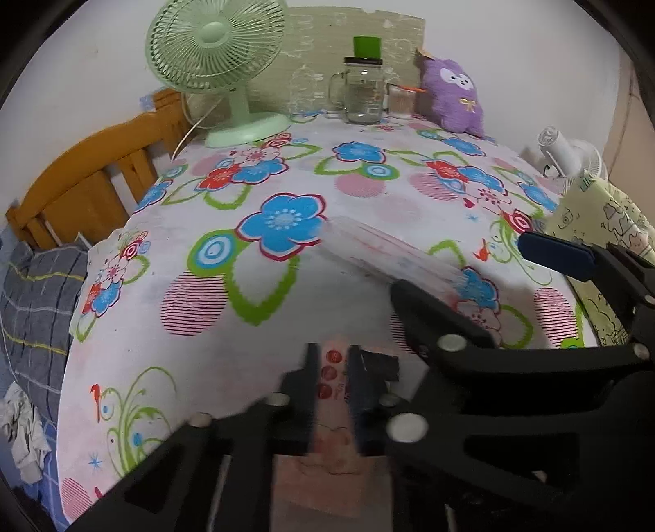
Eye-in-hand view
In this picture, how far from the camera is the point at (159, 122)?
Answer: Approximately 14.8 inches.
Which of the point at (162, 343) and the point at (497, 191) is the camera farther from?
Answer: The point at (497, 191).
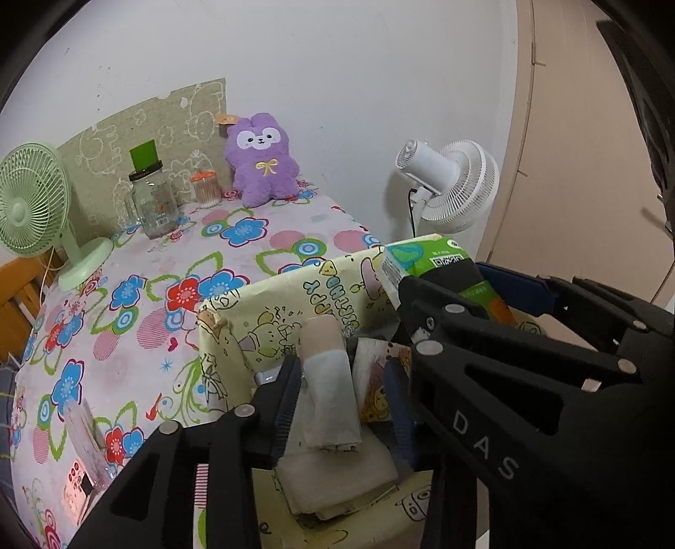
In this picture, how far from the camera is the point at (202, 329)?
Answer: Approximately 5.1 inches.
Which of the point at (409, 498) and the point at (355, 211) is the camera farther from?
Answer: The point at (355, 211).
